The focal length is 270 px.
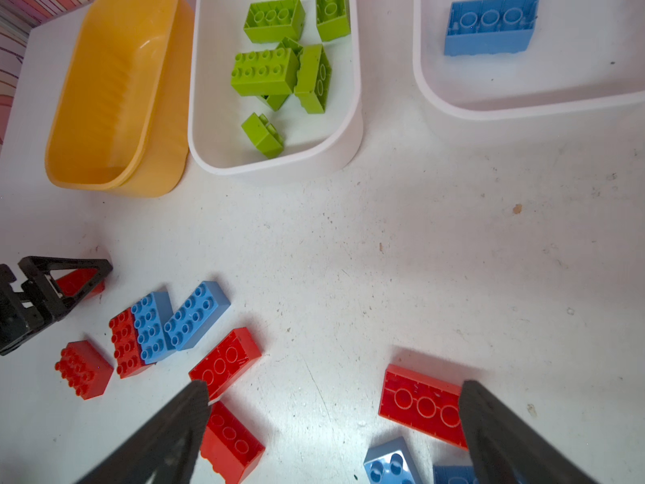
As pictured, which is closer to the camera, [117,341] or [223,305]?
[223,305]

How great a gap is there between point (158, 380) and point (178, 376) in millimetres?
28

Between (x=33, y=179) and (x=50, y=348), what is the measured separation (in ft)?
0.872

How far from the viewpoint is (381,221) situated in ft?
0.804

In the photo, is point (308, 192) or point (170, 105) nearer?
point (308, 192)

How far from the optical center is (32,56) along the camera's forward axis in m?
0.529

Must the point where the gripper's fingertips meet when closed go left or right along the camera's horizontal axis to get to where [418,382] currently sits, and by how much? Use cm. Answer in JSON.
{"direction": "right", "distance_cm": 6.7}

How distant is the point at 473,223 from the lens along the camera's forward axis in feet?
0.714

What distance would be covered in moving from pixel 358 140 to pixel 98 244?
0.368 metres

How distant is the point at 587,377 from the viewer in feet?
0.585

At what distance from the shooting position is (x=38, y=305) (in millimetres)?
282

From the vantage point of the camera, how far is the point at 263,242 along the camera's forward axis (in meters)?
0.285

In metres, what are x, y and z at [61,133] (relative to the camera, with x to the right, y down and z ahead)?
(-0.318, -0.124, 0.340)

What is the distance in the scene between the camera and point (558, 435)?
0.179m

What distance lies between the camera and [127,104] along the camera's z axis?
39.5 centimetres

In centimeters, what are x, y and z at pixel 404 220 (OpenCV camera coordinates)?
(7.2, -1.8, 23.7)

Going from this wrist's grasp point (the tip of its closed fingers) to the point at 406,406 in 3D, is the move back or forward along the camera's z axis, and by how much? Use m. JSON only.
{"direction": "forward", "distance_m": 0.101}

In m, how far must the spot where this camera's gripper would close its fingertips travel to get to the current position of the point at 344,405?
0.160

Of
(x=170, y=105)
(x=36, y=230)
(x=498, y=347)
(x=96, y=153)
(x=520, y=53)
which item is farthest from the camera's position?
(x=36, y=230)

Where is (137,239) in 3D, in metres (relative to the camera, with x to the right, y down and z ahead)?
(-0.233, -0.003, 0.350)

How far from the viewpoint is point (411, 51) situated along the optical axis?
26.0 cm

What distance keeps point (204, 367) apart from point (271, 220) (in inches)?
5.74

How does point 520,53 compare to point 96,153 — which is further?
point 96,153

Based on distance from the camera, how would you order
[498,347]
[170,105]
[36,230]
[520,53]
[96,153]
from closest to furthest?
1. [498,347]
2. [520,53]
3. [170,105]
4. [96,153]
5. [36,230]

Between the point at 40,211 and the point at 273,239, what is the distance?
41.7 centimetres

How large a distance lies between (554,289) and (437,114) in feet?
0.478

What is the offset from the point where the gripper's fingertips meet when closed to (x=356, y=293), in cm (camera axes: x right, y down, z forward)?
(2.8, -0.7, 14.8)
